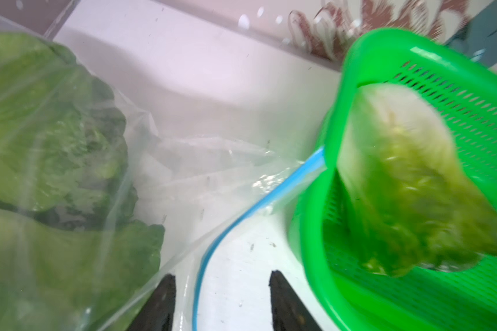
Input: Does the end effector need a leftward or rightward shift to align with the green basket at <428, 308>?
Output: right
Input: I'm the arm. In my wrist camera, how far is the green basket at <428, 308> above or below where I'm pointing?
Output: 0.141 m down
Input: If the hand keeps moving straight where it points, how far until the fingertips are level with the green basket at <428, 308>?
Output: ~0.067 m
